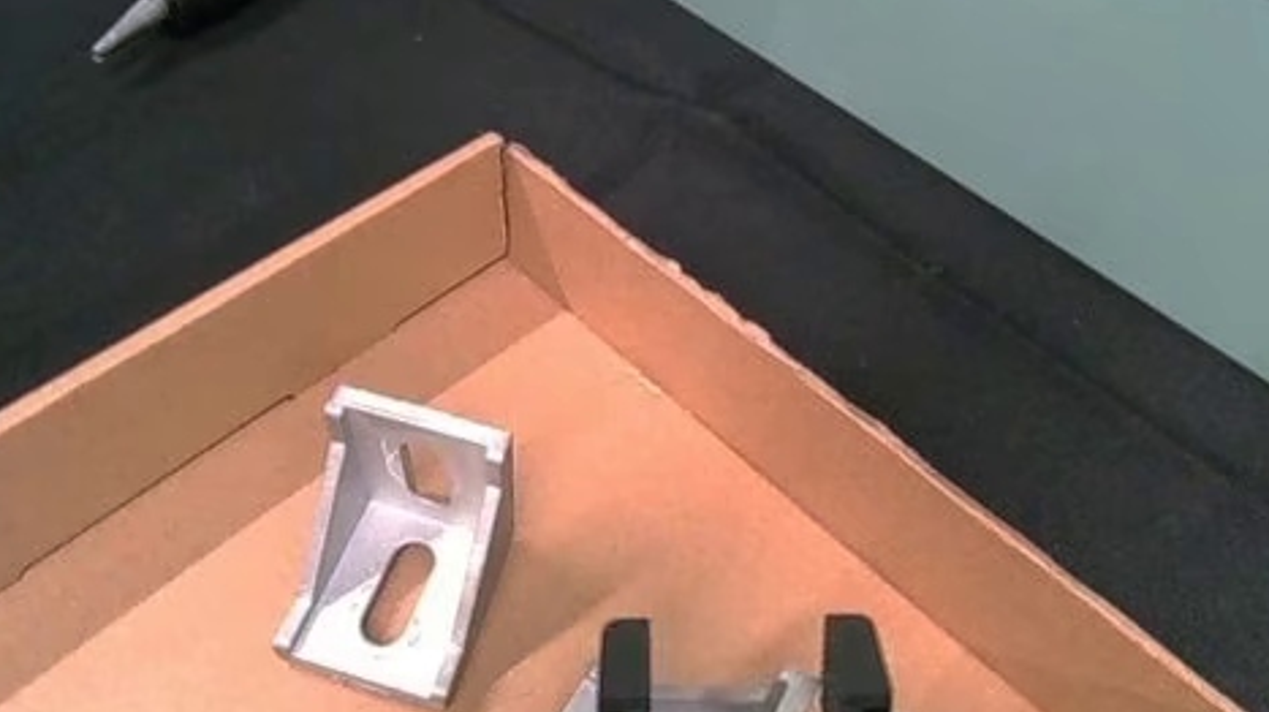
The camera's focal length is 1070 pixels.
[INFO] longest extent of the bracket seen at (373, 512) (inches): 2
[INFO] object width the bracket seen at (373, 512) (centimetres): 4
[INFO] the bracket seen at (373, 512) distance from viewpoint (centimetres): 22
